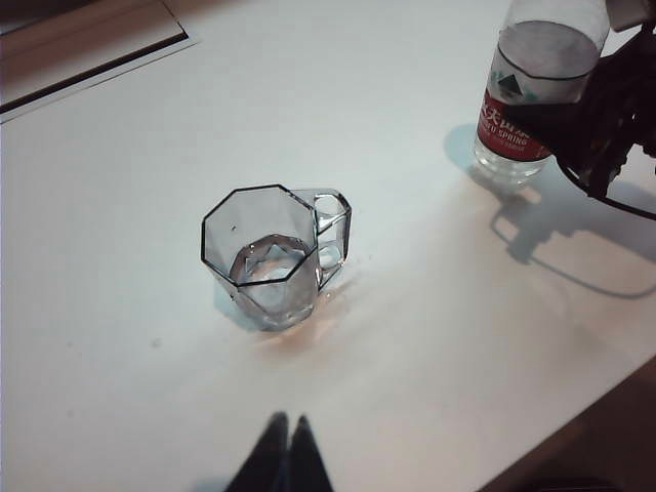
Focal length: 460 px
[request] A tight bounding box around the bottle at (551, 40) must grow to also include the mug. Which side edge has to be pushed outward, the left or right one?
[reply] left
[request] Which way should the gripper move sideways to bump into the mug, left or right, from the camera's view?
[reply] left
